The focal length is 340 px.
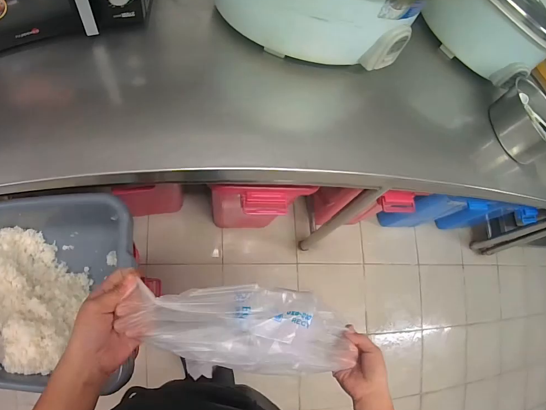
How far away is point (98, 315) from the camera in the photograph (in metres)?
0.300

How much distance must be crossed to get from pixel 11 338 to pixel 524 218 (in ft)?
5.377

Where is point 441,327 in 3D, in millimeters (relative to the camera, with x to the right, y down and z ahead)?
(820, 540, 1413)

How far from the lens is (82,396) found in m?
0.261

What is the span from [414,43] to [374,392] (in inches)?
30.60

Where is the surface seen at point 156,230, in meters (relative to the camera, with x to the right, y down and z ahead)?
(-0.471, 0.098, 1.329)

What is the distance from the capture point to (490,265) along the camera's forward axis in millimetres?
1598

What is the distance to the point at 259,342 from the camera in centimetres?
37.6

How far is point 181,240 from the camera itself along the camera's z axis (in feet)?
4.343

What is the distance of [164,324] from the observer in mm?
342

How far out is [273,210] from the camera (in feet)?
2.890

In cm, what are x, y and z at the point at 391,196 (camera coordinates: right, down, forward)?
(34.8, -3.3, 96.5)

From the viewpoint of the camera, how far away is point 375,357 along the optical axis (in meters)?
0.443

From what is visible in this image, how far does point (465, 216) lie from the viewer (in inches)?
58.86

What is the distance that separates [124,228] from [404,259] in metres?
1.285
